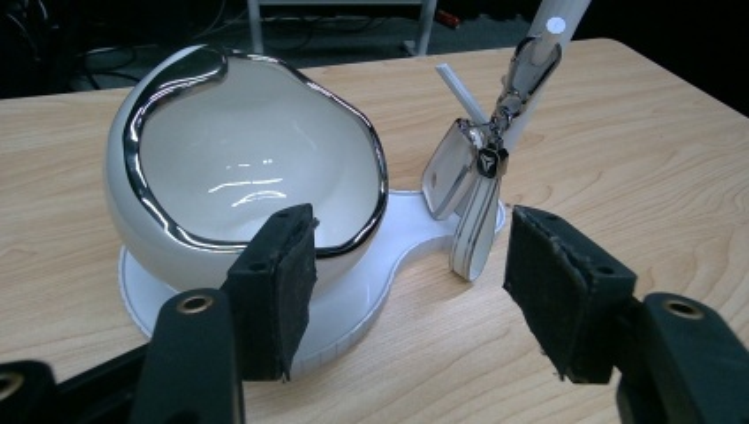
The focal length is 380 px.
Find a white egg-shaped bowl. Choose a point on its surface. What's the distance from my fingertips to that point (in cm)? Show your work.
Where the fingertips would meet: at (407, 237), depth: about 11.4 cm
White egg-shaped bowl: at (237, 143), depth: about 23.2 cm
Forward = object depth - fingertip depth = 23.2 - 11.4 = 11.8 cm
Right of the fingertips: about -9.3 cm
Down from the fingertips: about -4.9 cm
Total distance = sqrt(forward^2 + right^2 + down^2) = sqrt(11.8^2 + (-9.3)^2 + (-4.9)^2) = 15.8 cm
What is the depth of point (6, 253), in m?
0.234
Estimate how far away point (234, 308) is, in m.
0.072
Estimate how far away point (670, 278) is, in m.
0.283
